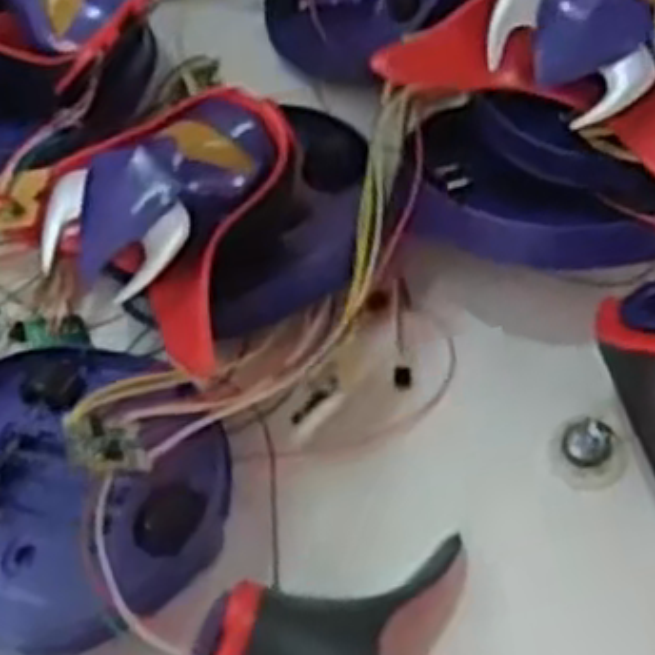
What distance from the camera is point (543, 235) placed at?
18.08 inches

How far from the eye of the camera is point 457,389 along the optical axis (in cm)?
46.9

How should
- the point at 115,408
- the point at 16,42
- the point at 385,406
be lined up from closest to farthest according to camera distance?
the point at 115,408
the point at 385,406
the point at 16,42

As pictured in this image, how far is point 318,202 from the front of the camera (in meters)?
0.499

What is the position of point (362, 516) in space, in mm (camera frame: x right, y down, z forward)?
(12, 64, 451)

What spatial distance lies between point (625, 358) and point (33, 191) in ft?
0.710

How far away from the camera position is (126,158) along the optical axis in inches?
17.99

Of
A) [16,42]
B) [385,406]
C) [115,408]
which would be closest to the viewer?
[115,408]

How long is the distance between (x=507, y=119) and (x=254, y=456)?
15.6 centimetres

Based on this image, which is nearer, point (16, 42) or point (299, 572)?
point (299, 572)

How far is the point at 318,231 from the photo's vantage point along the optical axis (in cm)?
49.5

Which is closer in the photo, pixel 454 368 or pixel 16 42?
pixel 454 368

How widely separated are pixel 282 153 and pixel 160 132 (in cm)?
4.4

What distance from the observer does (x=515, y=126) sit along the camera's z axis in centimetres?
48.4

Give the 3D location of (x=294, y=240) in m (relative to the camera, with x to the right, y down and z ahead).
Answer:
(-0.013, -0.033, 0.495)

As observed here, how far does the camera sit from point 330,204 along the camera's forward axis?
0.498 meters

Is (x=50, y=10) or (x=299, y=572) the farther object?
(x=50, y=10)

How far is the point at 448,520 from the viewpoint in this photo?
44.6cm

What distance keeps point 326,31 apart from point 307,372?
0.162 meters

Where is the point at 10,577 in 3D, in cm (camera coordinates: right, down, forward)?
(-10.1, 7.9, 42.6)

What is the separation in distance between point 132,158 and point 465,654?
7.81 inches

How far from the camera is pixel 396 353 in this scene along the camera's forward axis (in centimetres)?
47.9

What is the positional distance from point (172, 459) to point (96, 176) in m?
0.104
